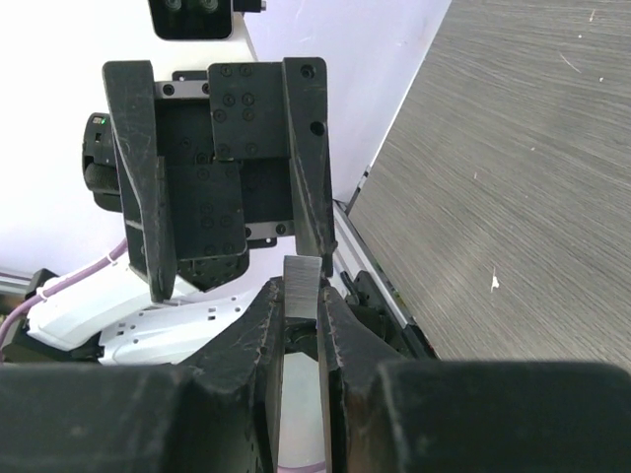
Tell me the distance from the viewpoint to point (9, 68). Use centimeters. Number only.
Answer: 54.5
Which sits closer to the camera, point (379, 199) or point (25, 348), in this frame?
Answer: point (25, 348)
Point (578, 151) is how far from the camera in centimeters? Number only.
Answer: 34.8
Now find how far point (578, 151) is from point (9, 68). Use centimeters. Number only.
Answer: 66.0
Is it the case that point (504, 139) is closer to the camera than point (246, 64)?
Answer: Nope
